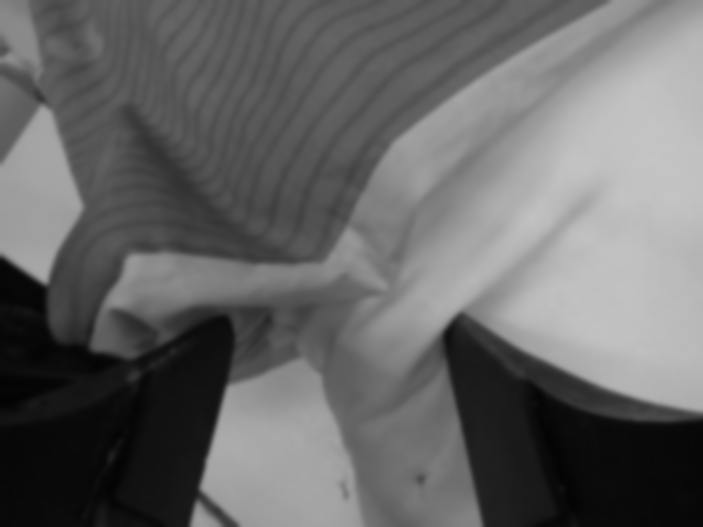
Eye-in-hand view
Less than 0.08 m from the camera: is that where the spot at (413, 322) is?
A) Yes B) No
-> B
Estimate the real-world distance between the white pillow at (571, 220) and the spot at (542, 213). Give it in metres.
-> 0.013 m
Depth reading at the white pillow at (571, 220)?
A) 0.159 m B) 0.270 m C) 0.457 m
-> A
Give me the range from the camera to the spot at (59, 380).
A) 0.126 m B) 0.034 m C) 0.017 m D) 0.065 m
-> A
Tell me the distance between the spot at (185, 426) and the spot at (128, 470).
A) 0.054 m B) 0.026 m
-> B
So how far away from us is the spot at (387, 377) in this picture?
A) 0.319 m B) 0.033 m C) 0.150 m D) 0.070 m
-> C
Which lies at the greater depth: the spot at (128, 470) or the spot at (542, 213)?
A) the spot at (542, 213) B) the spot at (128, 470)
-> A
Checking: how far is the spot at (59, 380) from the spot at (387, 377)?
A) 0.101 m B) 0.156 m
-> A
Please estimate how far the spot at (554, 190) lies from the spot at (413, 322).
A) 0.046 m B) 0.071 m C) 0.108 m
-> B
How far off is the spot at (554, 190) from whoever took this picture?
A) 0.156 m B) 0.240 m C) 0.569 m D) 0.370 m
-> A
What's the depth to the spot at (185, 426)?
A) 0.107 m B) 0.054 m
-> A
